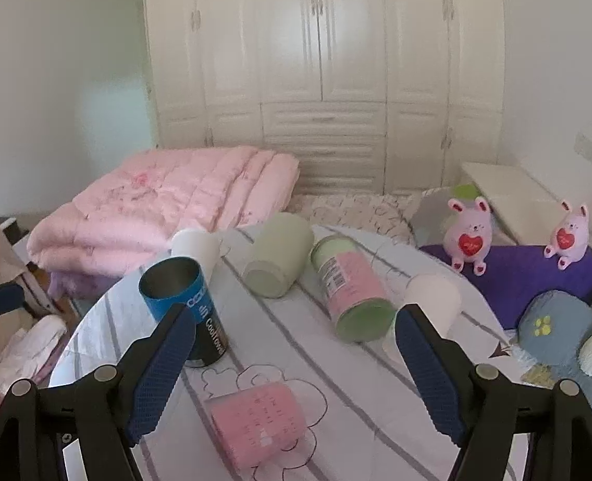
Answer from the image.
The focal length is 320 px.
measured distance the folded pink quilt @ (164, 202) to the blue metal cup @ (206, 325): 35.9 inches
closest between the blue metal cup @ (206, 325) and the pink cup @ (258, 423): the pink cup
the folded pink quilt @ (164, 202) depth from viewpoint: 43.3 inches
the point at (459, 409) observed depth: 2.5 inches
the point at (398, 164) z-depth: 78.0 inches
the pale green cup @ (276, 254) distance to camera: 15.9 inches
